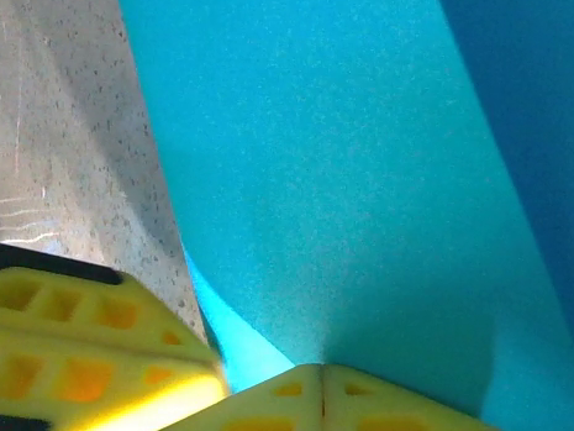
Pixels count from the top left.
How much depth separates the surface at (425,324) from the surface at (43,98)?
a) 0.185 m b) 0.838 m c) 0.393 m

a

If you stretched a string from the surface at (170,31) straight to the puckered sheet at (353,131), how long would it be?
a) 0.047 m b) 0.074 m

b

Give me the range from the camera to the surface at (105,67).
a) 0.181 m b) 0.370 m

a

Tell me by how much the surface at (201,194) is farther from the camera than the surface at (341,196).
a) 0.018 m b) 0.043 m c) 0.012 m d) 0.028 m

b

